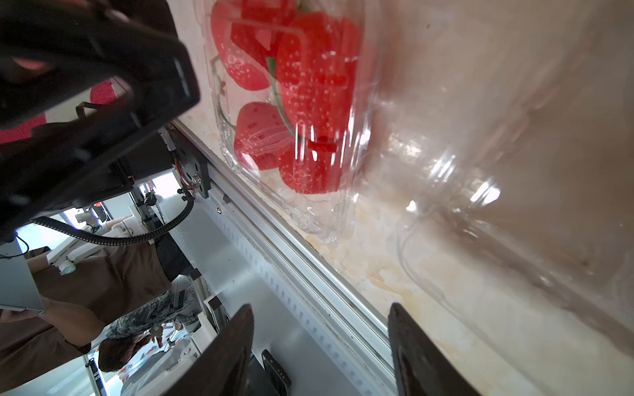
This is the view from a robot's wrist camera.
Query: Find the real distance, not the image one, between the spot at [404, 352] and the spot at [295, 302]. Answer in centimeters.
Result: Approx. 18.6 cm
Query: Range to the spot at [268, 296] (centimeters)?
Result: Approx. 30.4 cm
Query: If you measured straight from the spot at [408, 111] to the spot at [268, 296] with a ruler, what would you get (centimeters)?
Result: Approx. 28.6 cm
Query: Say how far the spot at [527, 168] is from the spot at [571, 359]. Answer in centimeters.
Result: Approx. 8.0 cm
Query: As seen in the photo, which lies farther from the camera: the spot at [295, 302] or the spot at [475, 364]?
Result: The spot at [295, 302]
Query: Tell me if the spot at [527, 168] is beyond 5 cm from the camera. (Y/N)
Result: Y
